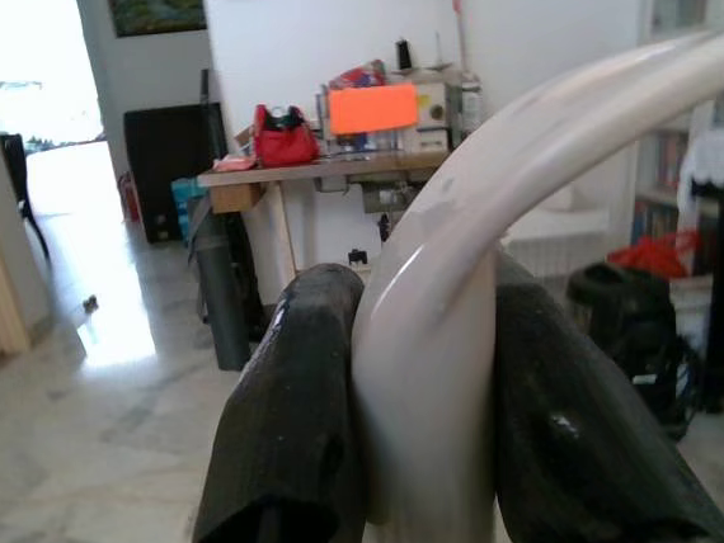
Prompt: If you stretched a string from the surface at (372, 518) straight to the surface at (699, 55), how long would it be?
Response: Close to 3.4 inches.

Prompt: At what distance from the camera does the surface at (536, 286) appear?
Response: Looks like 3.2 inches.

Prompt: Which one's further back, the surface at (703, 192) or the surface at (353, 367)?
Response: That would be the surface at (703, 192).

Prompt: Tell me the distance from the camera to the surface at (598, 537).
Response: Roughly 3.2 inches from the viewpoint.

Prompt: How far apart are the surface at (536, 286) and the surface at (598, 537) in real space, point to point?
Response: Looks like 1.6 inches.

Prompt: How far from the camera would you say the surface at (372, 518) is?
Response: I'd say 2.8 inches.

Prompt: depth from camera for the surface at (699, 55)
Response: Its depth is about 3.2 inches.

